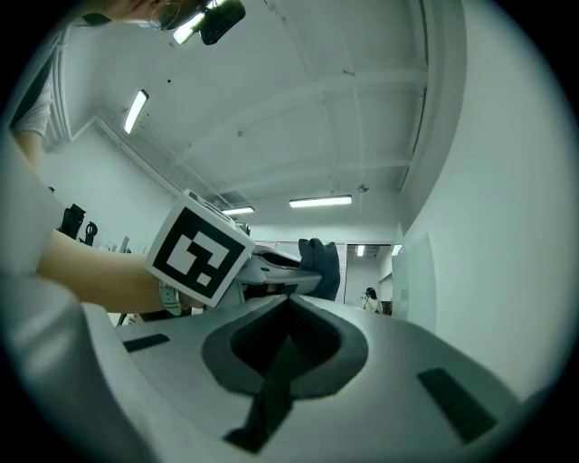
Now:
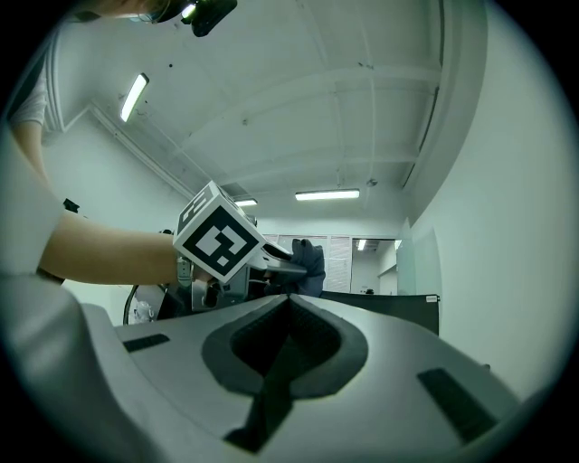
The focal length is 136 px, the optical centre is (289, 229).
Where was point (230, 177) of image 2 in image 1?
[229, 185]
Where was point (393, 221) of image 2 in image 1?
[387, 226]
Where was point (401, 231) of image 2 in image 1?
[395, 236]
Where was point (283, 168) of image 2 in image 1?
[278, 177]
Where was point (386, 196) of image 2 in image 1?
[382, 201]
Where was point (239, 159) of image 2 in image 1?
[236, 168]
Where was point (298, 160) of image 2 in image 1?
[293, 168]
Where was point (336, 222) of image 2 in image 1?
[332, 229]
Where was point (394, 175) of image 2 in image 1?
[390, 180]
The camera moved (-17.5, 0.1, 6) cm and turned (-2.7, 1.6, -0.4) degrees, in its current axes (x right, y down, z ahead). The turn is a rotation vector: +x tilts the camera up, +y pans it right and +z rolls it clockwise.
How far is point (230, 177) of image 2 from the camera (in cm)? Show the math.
Same point in image 1: (229, 185)
Lens distortion: small
Without the rotation = (229, 185) rotated by (2.7, -1.6, 0.4) degrees = (224, 177)
Parallax in x = 224 - 230 = -6 px, too small to triangulate
Depth by eye ≈ 319.6 cm
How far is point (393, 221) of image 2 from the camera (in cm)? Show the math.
Same point in image 1: (387, 226)
Lens distortion: too large to triangulate
Depth by eye ≈ 236.0 cm
